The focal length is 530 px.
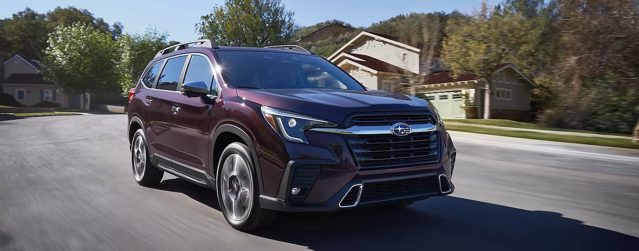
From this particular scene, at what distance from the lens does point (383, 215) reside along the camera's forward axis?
519 centimetres

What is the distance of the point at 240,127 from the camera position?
4.35 metres

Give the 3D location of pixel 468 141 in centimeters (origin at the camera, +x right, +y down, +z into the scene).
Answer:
(431, 47, 1530)

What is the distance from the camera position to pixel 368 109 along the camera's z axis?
4.14 meters

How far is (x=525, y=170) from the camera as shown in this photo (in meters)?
9.03

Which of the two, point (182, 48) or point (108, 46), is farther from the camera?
point (108, 46)

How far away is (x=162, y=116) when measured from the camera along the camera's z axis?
600cm

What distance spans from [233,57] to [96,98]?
66.7 meters

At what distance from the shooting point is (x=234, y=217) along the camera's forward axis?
4.60 m

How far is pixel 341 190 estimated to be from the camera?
3.96 metres

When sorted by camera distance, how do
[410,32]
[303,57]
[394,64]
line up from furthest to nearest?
[394,64], [410,32], [303,57]

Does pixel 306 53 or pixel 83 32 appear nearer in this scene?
pixel 306 53

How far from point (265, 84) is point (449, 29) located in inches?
1101

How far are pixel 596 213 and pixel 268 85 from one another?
3.64 m

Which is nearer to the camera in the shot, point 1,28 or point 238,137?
point 238,137

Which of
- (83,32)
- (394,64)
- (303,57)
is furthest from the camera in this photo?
(83,32)

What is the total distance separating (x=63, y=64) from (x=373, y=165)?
5639 cm

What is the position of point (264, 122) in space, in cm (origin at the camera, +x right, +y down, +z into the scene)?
(-43, -2, 411)

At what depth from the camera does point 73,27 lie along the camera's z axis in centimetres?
5753

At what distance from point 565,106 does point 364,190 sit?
2330 cm

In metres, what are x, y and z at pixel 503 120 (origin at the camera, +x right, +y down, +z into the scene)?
(10.35, -0.27, 29.66)

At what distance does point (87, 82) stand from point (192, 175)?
54318 mm

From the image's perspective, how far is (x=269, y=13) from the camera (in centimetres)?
5378
